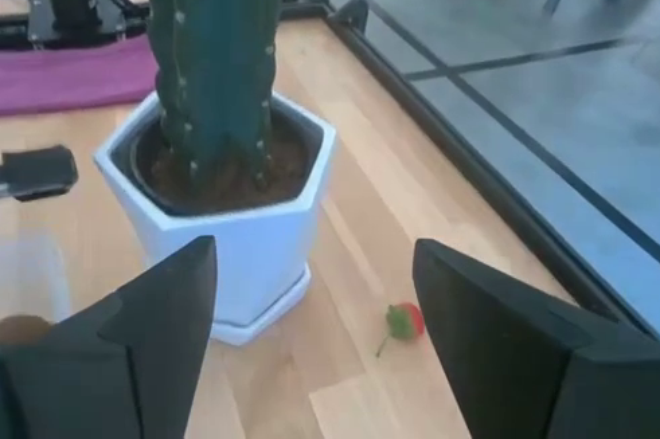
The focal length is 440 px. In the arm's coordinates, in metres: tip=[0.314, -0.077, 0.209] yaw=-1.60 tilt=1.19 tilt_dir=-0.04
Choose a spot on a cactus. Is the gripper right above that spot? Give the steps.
Cactus: pixel (214, 49)
Going straight down, the gripper lands: below the picture
Error right in the picture: about -0.037 m
Error up in the picture: about 0.117 m
Picture right, in the arm's axes = (cos(yaw), sin(yaw)) = (cos(-1.60), sin(-1.60)) = (-0.029, -1.000)
Picture up, in the arm's axes = (-sin(yaw), cos(yaw)) = (1.000, -0.029)
Move = error right * picture right + error up * picture up = -0.037 * (-0.029, -1.000) + 0.117 * (1.000, -0.029) = (0.118, 0.034) m
New position = tip + move = (0.314, -0.077) + (0.118, 0.034) = (0.432, -0.043) m
Length of the move = sqrt(0.118^2 + 0.034^2) = 0.123 m
Lined up (within 0.02 m)? 0.123 >= 0.02, so no
